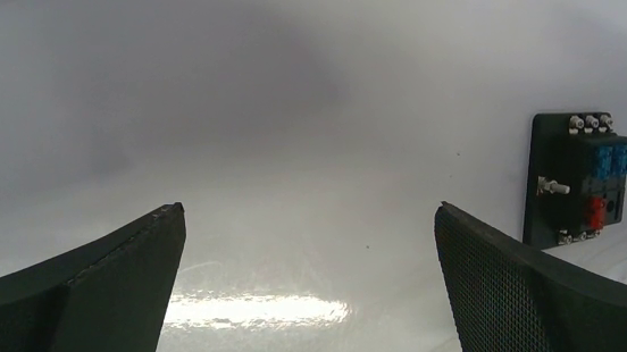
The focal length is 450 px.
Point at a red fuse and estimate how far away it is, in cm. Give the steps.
Position in the image: (595, 216)
Endpoints: (595, 229), (597, 198)
Size in pixels = sqrt((597 - 595)^2 + (229 - 198)^2) = 31 px
Real size: about 1.9 cm
Distance = focal length * real size / size in pixels = 450 * 1.9 / 31 = 27.6 cm
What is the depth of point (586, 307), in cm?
6.7
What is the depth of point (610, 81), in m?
0.291
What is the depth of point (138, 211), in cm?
17.2
